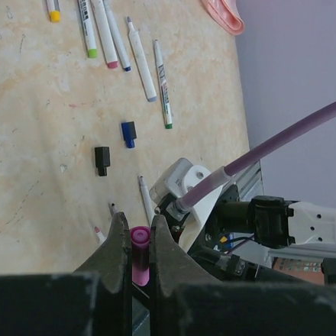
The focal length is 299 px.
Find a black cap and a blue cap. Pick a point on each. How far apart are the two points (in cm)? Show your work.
Black cap: pixel (102, 160), depth ≈ 33.4 cm
Blue cap: pixel (129, 133), depth ≈ 37.4 cm
Gap in the image plane ≈ 4.7 cm
Depth gap = 37.4 − 33.4 = 4.0 cm
Distance = √(gap in the image plane² + depth gap²) = √(4.7² + 4.0²) = 6.2 cm
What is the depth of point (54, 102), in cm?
29.6
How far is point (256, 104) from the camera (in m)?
0.794
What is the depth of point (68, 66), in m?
0.310
